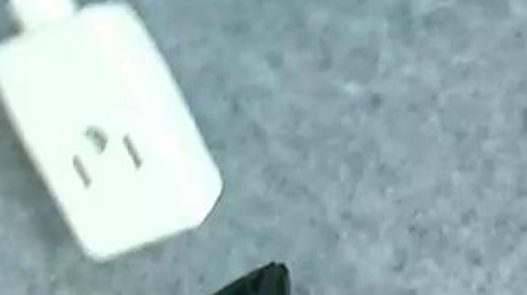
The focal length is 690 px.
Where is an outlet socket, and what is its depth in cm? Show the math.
Pixel: (107, 128)
Opposite edges: (28, 152), (173, 74)
Span in pixels = √((173 − 28)² + (152 − 74)²) = 165 px
True span ≈ 3.4 cm
Depth = focal length × true span ÷ span in pixels = 690 × 3.4 ÷ 165 = 14.2 cm
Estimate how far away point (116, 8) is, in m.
0.14
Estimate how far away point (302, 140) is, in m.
0.17
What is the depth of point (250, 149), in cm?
16.9
